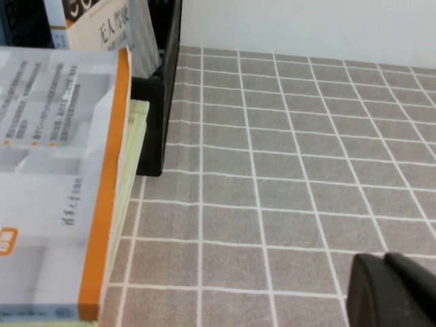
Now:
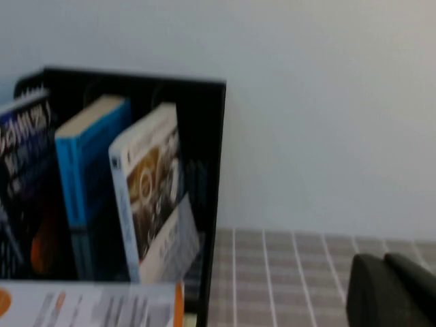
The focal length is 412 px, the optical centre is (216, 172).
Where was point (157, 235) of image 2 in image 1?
[96, 4]
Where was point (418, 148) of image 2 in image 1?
out of view
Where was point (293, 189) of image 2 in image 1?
out of view
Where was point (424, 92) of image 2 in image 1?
out of view
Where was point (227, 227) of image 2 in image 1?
[194, 45]
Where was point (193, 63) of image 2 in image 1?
out of view
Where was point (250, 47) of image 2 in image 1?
out of view
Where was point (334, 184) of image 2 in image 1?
out of view
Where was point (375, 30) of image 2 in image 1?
out of view
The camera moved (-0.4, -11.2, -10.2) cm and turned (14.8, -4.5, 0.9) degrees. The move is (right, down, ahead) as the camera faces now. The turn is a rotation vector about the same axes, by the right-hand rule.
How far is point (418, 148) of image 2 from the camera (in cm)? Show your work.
In image 1: out of view, so can't triangulate
Depth by eye ~ 61.7 cm
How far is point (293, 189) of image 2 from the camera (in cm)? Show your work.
In image 1: out of view, so can't triangulate
Depth by eye ~ 65.4 cm
